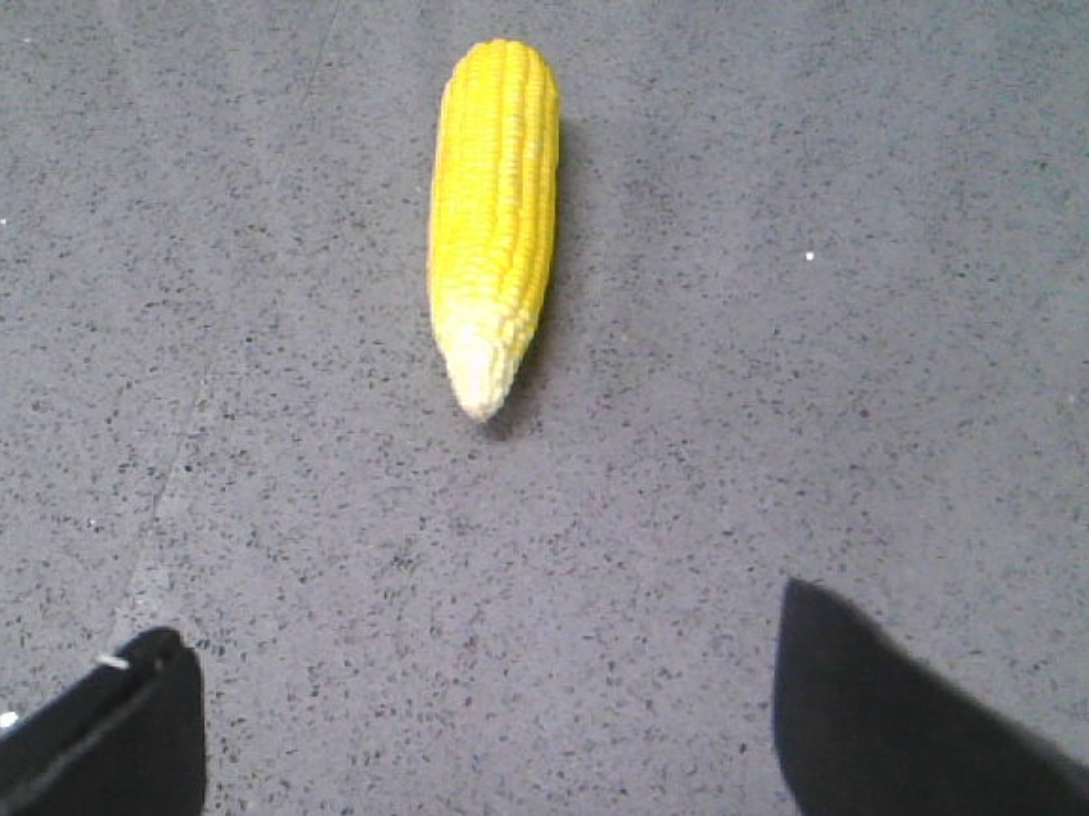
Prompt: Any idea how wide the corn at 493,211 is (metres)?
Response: 0.046m

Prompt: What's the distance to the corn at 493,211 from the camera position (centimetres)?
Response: 33.3cm

